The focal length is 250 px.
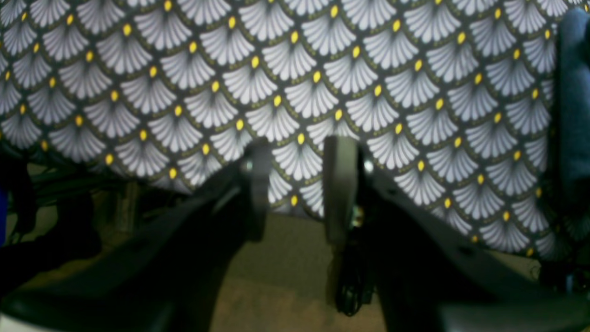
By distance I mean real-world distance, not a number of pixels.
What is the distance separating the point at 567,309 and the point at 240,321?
3.893 ft

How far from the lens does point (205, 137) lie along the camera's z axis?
6.20 inches

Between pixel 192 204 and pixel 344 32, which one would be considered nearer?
pixel 192 204

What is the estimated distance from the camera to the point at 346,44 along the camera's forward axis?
0.500 feet

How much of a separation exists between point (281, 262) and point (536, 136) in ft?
3.20

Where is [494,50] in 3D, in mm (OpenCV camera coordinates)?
(120, -69, 149)

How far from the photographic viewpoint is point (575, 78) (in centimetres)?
14.1

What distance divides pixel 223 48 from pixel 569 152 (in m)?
0.21

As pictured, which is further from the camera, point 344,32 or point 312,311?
point 312,311

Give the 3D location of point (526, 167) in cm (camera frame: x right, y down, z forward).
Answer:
(14.5, 0.1, 15.4)

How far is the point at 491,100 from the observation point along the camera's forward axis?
15.2cm

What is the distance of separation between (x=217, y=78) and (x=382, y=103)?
102 millimetres

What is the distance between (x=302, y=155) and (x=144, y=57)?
0.11 metres

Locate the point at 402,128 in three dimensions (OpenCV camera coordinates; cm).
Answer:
(6.7, -2.3, 15.5)

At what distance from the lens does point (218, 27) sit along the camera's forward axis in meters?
0.15

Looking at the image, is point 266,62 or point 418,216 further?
point 266,62

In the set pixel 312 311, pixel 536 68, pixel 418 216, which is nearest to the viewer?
pixel 418 216

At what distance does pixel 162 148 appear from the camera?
0.517ft

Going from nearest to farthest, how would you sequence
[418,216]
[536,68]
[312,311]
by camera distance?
[418,216] < [536,68] < [312,311]

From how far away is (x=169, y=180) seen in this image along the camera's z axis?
15.9 cm

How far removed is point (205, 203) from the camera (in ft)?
0.26

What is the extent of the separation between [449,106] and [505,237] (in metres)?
0.09

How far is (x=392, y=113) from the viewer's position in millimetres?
155
